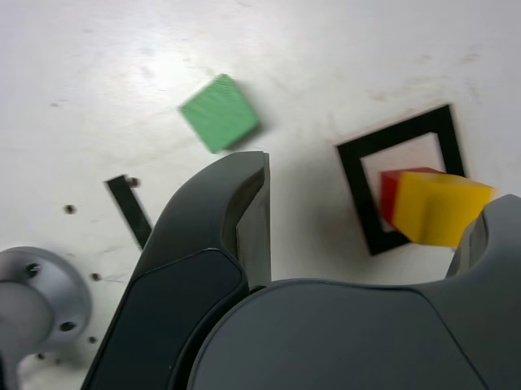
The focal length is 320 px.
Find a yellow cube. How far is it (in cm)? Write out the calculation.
Location: (436, 205)
Edges: (437, 244), (447, 175)
Span in pixels = √((447 - 437)² + (244 - 175)²) = 70 px
Actual span ≈ 4.6 cm
Distance from the camera = focal length · actual span / span in pixels = 320 · 4.6 / 70 = 21.0 cm
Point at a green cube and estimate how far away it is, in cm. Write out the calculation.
Location: (220, 114)
Edges: (202, 89), (239, 139)
Span in pixels = √((239 - 202)² + (139 - 89)²) = 62 px
Actual span ≈ 4.2 cm
Distance from the camera = focal length · actual span / span in pixels = 320 · 4.2 / 62 = 21.7 cm
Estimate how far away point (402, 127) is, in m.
0.26
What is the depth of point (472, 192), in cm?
18.9
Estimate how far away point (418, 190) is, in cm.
20.4
